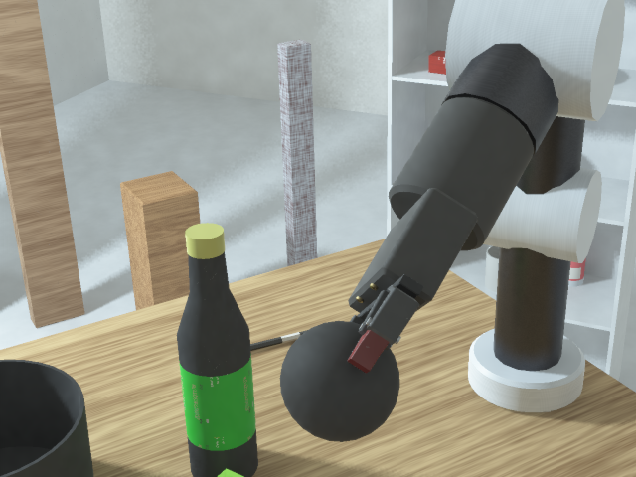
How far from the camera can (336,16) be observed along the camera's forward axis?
13.470ft

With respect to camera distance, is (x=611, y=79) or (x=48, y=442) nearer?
(x=611, y=79)

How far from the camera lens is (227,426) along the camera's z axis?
2.651 feet

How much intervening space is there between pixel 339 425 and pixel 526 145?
0.661 ft

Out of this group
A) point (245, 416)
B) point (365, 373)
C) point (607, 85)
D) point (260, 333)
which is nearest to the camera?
point (365, 373)

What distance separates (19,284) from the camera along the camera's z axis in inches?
114.57

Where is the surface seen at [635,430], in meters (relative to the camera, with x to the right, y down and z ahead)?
(0.291, 0.176, 0.891)

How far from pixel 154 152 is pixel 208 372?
10.403ft

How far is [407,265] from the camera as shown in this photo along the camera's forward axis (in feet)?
1.706

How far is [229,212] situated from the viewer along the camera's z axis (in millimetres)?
3340

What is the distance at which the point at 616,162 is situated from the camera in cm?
218.4

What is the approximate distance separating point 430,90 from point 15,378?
5.306 feet

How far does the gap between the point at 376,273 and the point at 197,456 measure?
367mm

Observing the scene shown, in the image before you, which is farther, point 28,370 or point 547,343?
point 547,343

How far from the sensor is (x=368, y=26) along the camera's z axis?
13.326 ft

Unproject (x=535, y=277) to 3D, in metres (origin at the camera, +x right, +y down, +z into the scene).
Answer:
(0.196, 0.035, 0.876)

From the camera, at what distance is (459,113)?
1.886 feet
